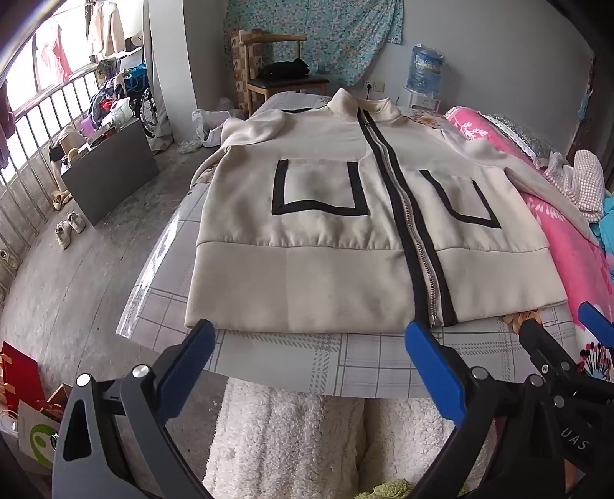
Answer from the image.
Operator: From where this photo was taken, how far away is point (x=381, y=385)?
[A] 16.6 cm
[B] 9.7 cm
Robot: [A]
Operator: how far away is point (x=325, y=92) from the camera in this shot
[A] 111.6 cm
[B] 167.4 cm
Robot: [A]
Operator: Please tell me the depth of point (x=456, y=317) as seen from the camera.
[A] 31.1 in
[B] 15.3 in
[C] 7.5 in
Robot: [C]
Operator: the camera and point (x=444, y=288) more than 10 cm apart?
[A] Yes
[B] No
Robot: [A]
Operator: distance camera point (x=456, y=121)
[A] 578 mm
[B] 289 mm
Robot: [A]
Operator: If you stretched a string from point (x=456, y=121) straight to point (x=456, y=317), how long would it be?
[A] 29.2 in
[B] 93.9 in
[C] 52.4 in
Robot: [A]
